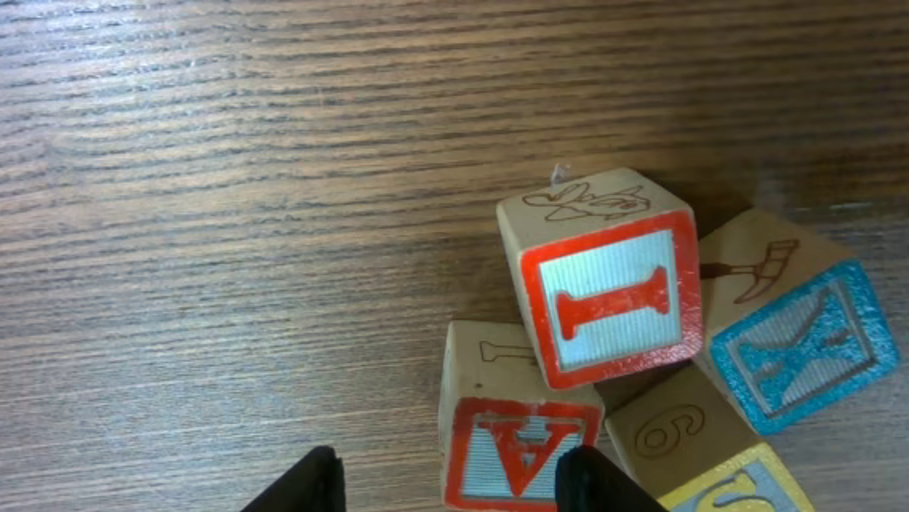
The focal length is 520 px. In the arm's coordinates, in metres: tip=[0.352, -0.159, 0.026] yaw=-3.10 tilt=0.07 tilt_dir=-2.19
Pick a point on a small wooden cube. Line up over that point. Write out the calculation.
Small wooden cube: pixel (597, 232)
Going straight down, the gripper lands at: (452, 444)
Error right in the picture ≈ 0.024 m
Error up in the picture ≈ 0.044 m
Picture right, in the arm's axes = (cos(yaw), sin(yaw)) = (cos(-3.10), sin(-3.10)) = (-0.999, -0.042)
Picture up, in the arm's axes = (-sin(yaw), cos(yaw)) = (0.042, -0.999)
Move = error right × picture right + error up × picture up = 0.024 × (-0.999, -0.042) + 0.044 × (0.042, -0.999) = (-0.022, -0.045) m
Target = tip + move = (0.352, -0.159) + (-0.022, -0.045) = (0.330, -0.204) m
Length of the move = √((-0.022)² + (-0.045)²) = 0.050 m
Lined up to begin with (within 0.02 m)? 0.050 ≥ 0.02, so no
